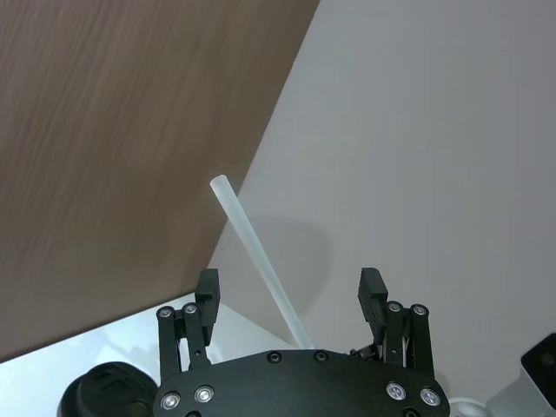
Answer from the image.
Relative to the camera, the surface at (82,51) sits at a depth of 13in.
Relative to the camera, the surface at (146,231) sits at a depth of 22in.
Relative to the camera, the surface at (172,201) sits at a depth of 23in.
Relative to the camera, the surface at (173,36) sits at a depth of 17in.
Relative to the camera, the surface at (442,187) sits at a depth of 25in.
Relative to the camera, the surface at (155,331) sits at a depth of 24in.
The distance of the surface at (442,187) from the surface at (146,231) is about 21in.
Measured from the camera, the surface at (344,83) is 27in away.
